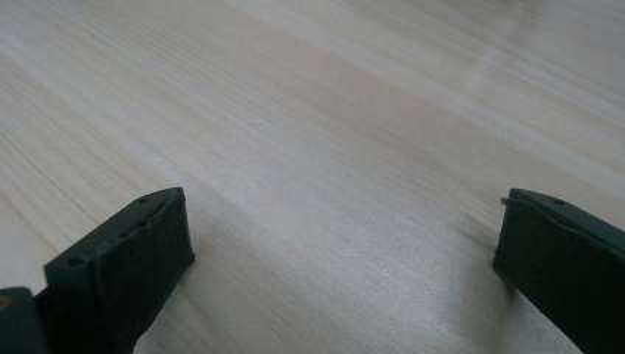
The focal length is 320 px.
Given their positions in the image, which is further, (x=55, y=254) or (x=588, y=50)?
(x=588, y=50)

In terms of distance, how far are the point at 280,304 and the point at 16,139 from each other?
116mm

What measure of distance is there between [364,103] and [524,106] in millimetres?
62

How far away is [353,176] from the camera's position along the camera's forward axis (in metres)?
0.111

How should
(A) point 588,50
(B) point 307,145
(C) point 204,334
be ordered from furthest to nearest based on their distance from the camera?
(A) point 588,50
(B) point 307,145
(C) point 204,334

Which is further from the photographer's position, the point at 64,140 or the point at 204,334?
the point at 64,140

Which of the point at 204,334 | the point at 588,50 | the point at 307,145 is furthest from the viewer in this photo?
the point at 588,50

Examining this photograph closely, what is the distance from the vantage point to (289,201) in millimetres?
107

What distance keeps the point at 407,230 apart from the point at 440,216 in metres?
0.012

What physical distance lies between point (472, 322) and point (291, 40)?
126 mm

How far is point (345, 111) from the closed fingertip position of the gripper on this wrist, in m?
0.034

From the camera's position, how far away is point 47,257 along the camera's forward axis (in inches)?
3.92

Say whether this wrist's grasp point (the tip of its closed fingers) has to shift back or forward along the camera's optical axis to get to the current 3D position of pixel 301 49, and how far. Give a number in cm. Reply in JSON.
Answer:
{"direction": "forward", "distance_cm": 2.6}

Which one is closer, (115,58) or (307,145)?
(307,145)

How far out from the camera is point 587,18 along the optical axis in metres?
0.146

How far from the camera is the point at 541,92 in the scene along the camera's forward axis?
0.127 metres

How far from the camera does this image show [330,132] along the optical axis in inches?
4.69

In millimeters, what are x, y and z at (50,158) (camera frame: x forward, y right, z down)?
(115, -95, -7)

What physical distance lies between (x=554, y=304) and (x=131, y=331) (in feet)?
0.282

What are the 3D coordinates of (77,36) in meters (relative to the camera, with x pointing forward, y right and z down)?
(0.144, -0.106, -0.064)

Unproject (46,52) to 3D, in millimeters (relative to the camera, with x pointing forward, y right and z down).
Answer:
(139, -116, -54)

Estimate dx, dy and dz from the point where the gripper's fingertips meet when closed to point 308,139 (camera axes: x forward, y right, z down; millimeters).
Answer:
(6, -10, -20)

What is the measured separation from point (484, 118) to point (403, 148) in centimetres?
3.5

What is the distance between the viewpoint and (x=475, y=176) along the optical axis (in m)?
0.111

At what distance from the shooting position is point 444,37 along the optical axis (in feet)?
0.463

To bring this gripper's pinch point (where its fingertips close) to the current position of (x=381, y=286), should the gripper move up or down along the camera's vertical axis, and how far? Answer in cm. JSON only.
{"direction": "down", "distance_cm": 2.6}

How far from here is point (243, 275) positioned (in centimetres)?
9.7
